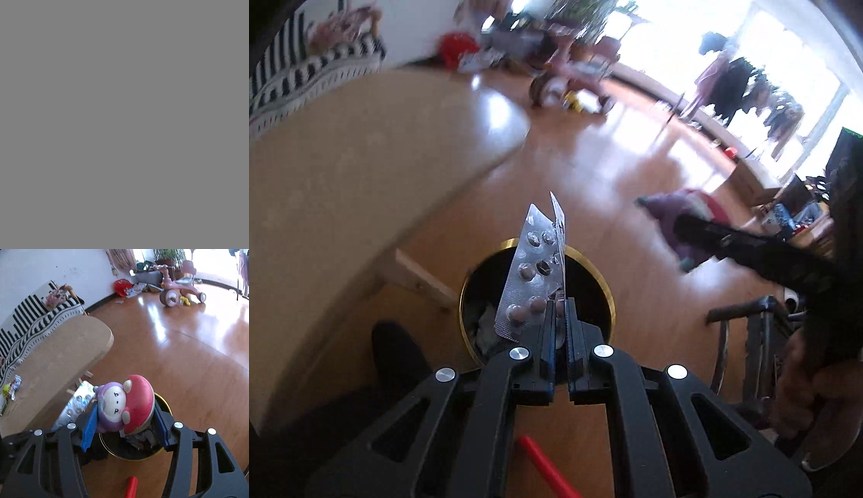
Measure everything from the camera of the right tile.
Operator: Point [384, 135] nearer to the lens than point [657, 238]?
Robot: Yes
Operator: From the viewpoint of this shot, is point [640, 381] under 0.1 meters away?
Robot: Yes
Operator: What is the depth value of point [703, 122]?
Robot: Its depth is about 2.296 meters.
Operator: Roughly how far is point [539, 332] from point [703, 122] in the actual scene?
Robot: Roughly 3.342 meters.
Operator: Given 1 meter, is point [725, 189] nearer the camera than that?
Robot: No
